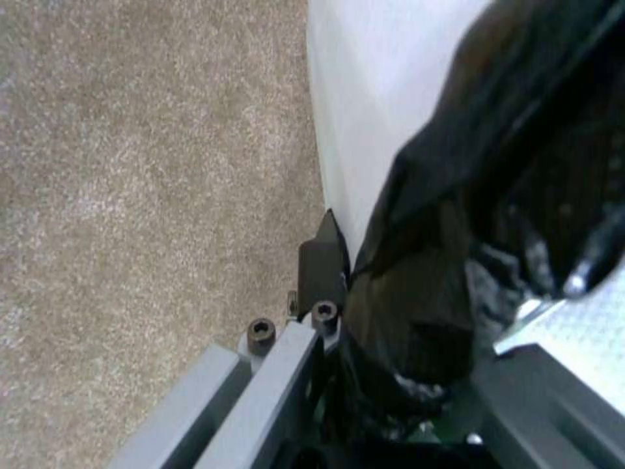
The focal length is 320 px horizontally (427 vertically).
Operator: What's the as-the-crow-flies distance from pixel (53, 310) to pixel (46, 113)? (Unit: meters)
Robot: 0.103 m
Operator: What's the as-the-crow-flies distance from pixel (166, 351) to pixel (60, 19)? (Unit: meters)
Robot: 0.200 m
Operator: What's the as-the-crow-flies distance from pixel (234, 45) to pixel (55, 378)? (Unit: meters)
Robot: 0.246 m
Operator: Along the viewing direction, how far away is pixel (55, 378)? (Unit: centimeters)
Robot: 22.7 cm
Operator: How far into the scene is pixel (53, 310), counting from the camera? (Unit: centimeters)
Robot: 22.5 cm
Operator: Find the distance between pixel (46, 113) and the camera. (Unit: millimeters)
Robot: 216 mm
